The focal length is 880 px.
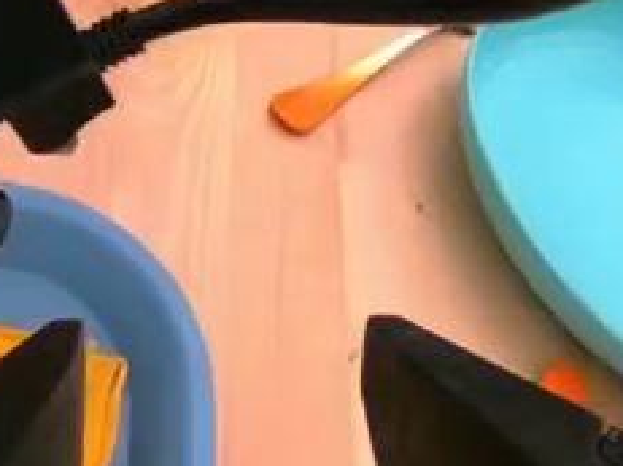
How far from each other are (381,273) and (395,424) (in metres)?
0.253

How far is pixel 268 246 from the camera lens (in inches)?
13.17

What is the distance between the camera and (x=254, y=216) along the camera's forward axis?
340 mm

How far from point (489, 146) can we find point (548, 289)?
3.05 inches

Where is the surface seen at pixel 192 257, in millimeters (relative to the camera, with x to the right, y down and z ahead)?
(-44, 9, 317)

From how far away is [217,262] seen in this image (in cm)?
32.0

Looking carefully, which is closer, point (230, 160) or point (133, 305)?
point (133, 305)

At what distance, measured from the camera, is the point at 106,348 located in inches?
10.94

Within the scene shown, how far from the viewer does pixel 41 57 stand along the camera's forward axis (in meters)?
0.127

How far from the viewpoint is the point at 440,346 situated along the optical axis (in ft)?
0.329

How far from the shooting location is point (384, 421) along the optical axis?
0.102 metres

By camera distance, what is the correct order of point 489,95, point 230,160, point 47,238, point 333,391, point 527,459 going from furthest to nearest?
point 489,95 > point 230,160 > point 333,391 > point 47,238 > point 527,459

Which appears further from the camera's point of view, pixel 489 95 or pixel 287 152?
pixel 489 95

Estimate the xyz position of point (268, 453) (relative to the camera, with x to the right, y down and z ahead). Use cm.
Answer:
(-1.5, 7.1, 28.8)

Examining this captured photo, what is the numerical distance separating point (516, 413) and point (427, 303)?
0.272 metres

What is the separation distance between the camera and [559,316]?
358 millimetres

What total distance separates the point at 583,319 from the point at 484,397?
0.272 metres

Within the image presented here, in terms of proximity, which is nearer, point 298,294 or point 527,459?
point 527,459

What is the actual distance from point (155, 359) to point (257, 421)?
1.73 inches

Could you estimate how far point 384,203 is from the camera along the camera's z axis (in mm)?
374

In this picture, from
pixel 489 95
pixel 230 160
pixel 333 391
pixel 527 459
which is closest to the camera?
pixel 527 459

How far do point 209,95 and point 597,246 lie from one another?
0.591 feet

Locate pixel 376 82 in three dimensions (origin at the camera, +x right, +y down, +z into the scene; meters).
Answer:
(0.028, -0.070, 0.415)
